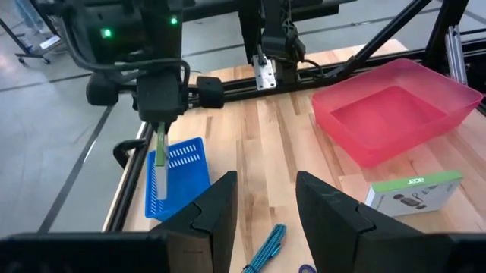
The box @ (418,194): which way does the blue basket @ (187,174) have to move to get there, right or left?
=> right
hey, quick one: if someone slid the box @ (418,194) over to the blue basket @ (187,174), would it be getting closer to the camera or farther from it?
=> farther
